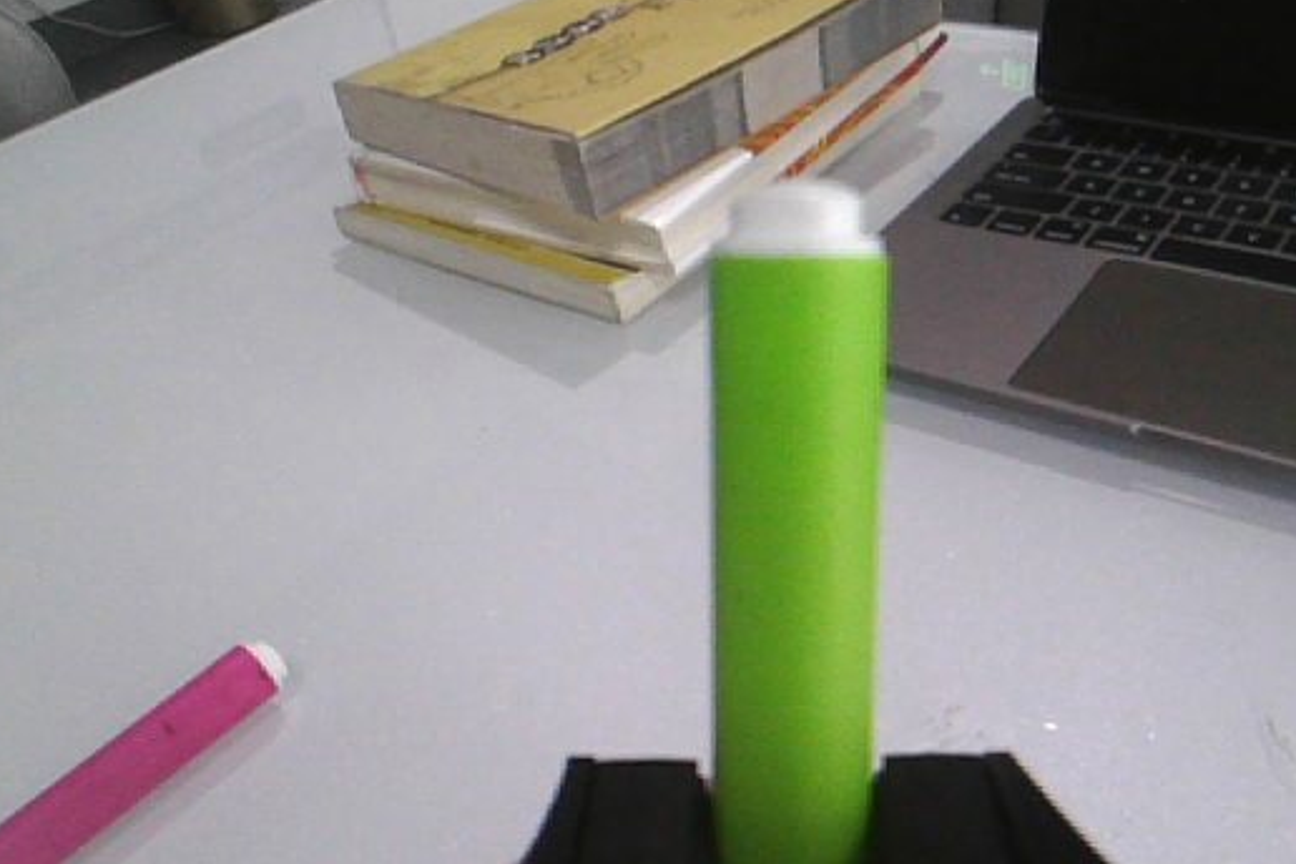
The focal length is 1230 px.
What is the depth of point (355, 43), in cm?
71.0
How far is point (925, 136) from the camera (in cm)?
54.3
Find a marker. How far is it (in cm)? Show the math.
Position in the image: (84, 802)
Edges: (96, 751), (136, 803)
Size in pixels = sqrt((136 - 96)**2 + (803 - 751)**2) = 66 px
Physical size ~ 1.5 cm
Depth = focal length * physical size / size in pixels = 1230 * 1.5 / 66 = 28.0 cm
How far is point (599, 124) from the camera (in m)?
0.411
